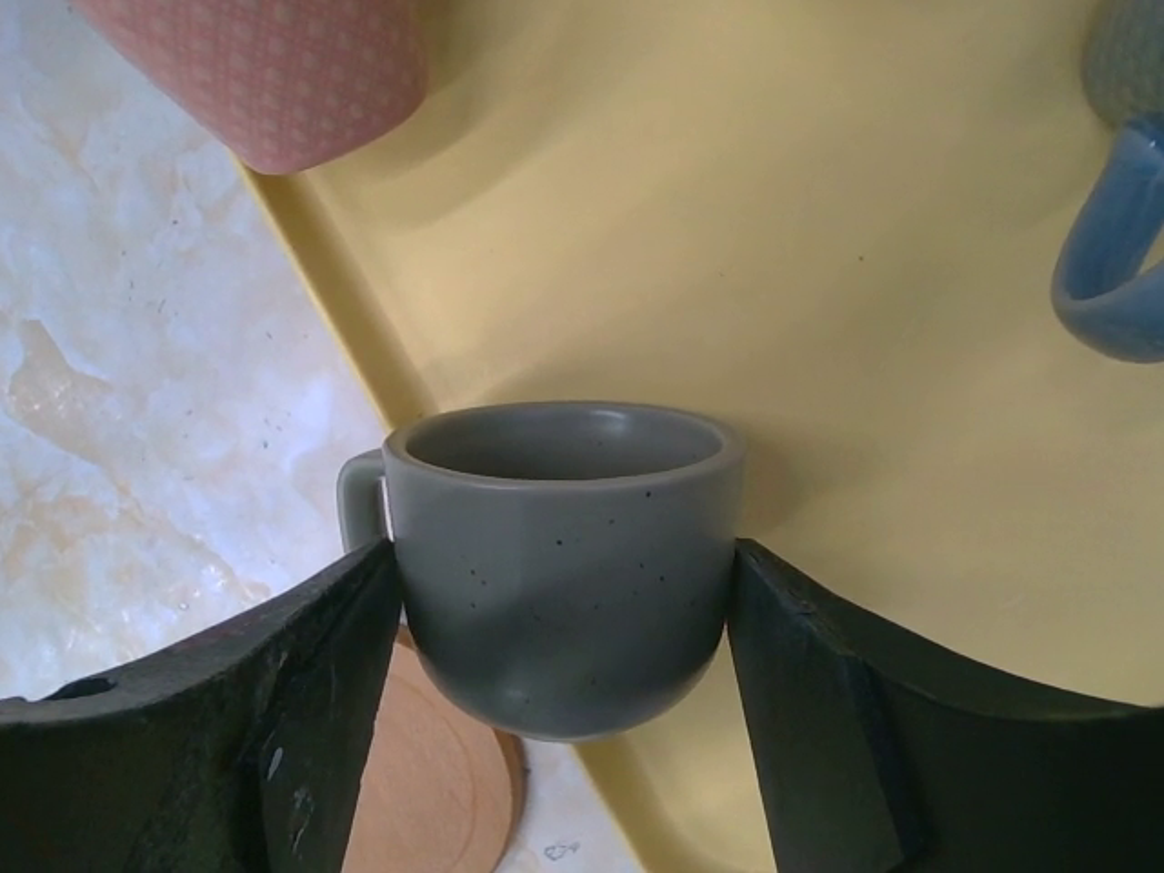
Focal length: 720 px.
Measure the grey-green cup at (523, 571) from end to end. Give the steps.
True size ≈ 5.6 cm
Edges: (402, 571), (728, 571)
Apparent size = 728 - 402 = 326 px
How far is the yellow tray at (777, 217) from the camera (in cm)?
15.8
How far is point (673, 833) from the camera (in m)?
0.185
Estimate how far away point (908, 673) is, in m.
0.075
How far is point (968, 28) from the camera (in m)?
0.139
